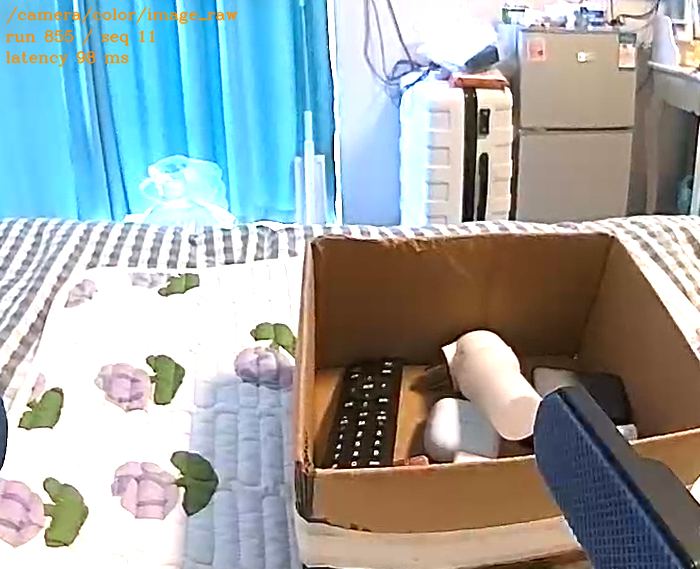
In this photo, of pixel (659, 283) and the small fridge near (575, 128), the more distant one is the small fridge near (575, 128).
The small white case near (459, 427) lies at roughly 0.385 m from the camera.
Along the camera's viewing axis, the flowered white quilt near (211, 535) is 0.331 m out.
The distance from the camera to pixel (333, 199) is 2.292 m.
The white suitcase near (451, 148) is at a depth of 1.777 m.
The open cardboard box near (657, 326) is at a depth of 0.358 m.
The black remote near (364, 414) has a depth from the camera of 0.393 m.
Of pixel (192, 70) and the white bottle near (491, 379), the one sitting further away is pixel (192, 70).
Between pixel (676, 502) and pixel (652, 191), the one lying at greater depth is pixel (652, 191).
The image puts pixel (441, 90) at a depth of 1.708 m.
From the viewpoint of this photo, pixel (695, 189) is 1.831 m away.
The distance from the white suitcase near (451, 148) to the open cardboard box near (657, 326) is 1.481 m.
